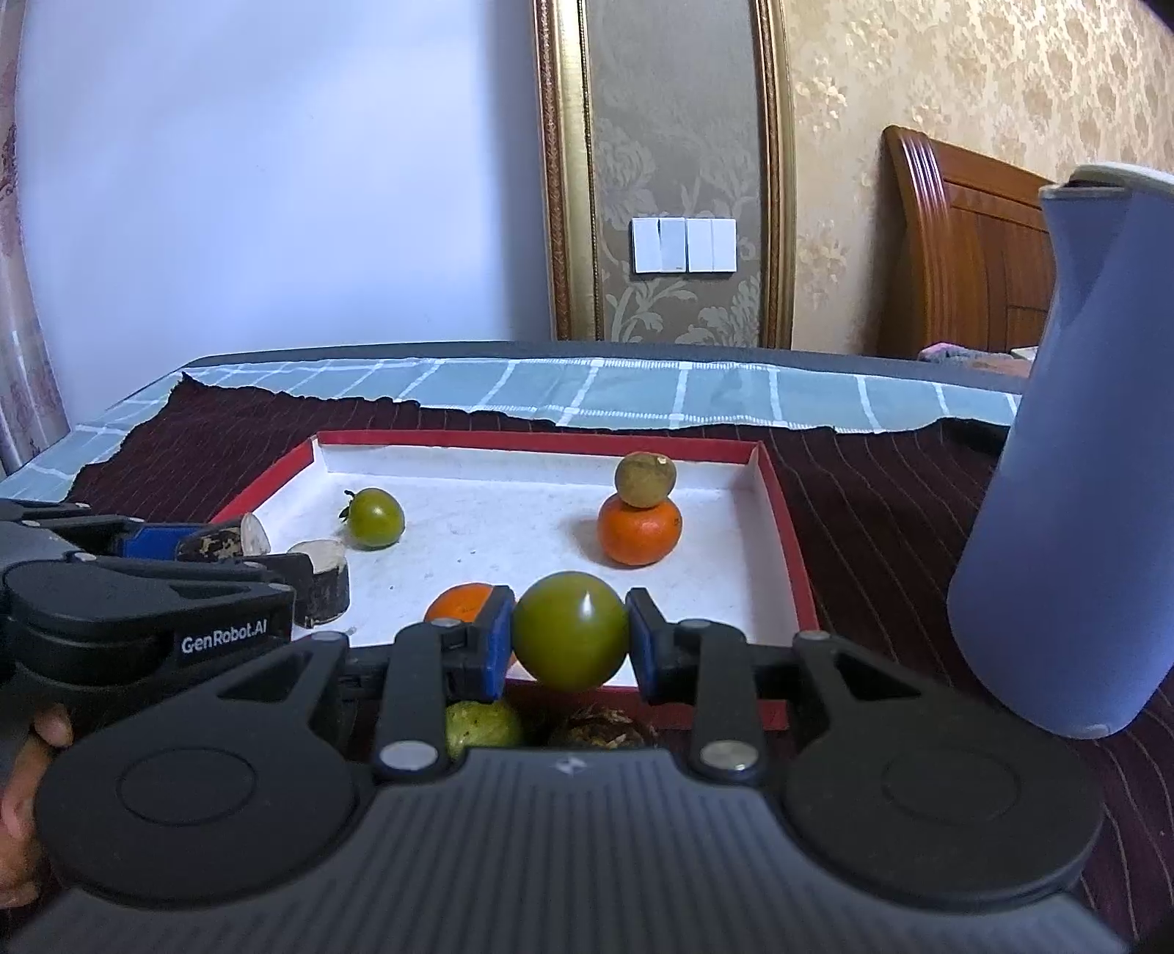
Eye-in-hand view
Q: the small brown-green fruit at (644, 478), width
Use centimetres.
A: 3.0 centimetres.
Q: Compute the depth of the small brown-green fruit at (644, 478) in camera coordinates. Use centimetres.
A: 26.2 centimetres.
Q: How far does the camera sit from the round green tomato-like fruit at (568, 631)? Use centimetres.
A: 12.2 centimetres.
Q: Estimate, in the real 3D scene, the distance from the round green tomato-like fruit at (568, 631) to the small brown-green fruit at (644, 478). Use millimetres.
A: 148 millimetres.
